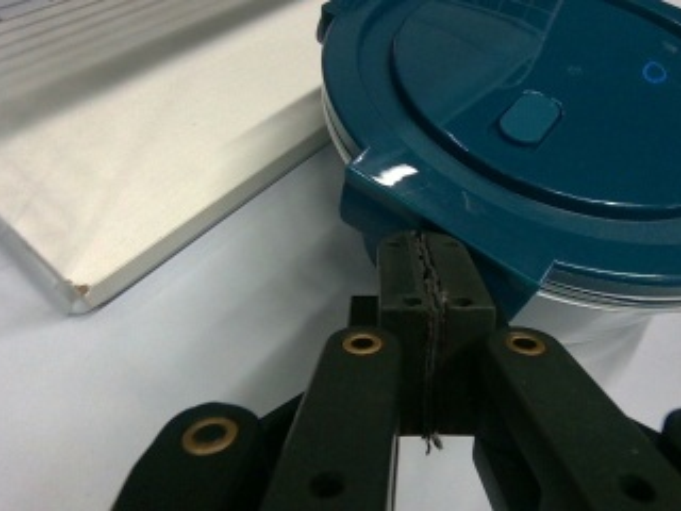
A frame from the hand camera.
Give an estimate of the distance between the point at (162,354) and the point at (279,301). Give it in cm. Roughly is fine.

About 4 centimetres.

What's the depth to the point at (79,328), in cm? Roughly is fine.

About 15 centimetres.

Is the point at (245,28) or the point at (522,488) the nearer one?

The point at (522,488).

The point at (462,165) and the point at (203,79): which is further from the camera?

The point at (203,79).

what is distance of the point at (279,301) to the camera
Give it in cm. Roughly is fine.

About 16 centimetres.

